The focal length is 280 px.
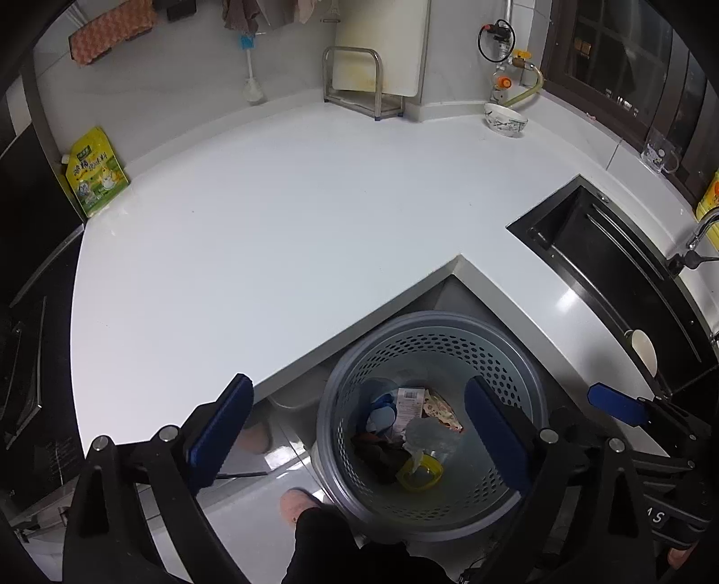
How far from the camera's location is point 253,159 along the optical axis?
16.01 inches

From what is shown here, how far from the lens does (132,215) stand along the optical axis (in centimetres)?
34.0

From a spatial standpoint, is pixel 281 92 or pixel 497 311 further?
pixel 281 92

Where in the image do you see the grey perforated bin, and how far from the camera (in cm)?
[432, 342], 35.8 cm

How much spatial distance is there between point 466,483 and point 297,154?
1.907 ft

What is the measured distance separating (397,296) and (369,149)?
30.1 cm

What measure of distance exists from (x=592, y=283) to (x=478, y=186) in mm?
456

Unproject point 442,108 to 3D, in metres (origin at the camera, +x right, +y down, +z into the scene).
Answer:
(0.198, -0.458, 0.516)

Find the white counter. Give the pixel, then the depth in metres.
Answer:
(270, 234), 0.300 metres

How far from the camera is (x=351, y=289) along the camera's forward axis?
258 millimetres

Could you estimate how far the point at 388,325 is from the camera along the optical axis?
30.6 centimetres

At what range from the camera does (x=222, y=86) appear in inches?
16.31

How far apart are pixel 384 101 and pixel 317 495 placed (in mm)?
1166

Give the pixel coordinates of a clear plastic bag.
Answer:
(429, 434)

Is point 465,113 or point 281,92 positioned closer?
point 281,92

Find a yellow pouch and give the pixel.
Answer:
(93, 173)

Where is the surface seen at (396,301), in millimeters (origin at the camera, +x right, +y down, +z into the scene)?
(36, 1, 264)

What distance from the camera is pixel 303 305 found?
248 mm

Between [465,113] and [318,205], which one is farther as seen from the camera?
[465,113]

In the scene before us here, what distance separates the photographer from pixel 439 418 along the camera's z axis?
46.8cm

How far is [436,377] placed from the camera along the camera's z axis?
1.486 feet
